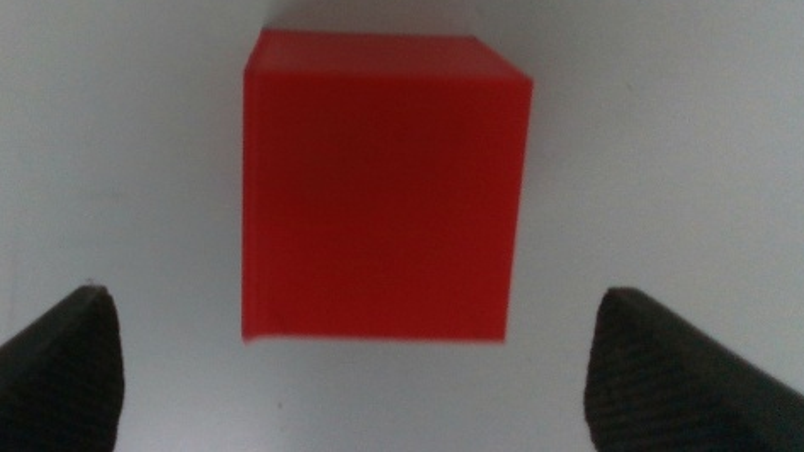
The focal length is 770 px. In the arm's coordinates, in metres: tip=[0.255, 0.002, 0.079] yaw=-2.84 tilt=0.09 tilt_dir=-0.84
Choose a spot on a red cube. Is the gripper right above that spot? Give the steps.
Red cube: pixel (383, 187)
Going straight down, the gripper lands at: (354, 278)
Offset right in the picture ≈ 0.004 m
Offset up in the picture ≈ 0.017 m
Picture right, in the arm's axes = (cos(yaw), sin(yaw)) = (cos(-2.84), sin(-2.84)) = (-0.955, -0.297)
Picture up, in the arm's axes = (-sin(yaw), cos(yaw)) = (0.297, -0.955)
Move = offset right × picture right + offset up × picture up = 0.004 × (-0.955, -0.297) + 0.017 × (0.297, -0.955) = (0.001, -0.017) m
Target = tip + move = (0.255, 0.002) + (0.001, -0.017) = (0.256, -0.015) m
Length of the move = √(0.001² + (-0.017)²) = 0.017 m
Lined up (within 0.02 m)? 0.017 < 0.02, so yes
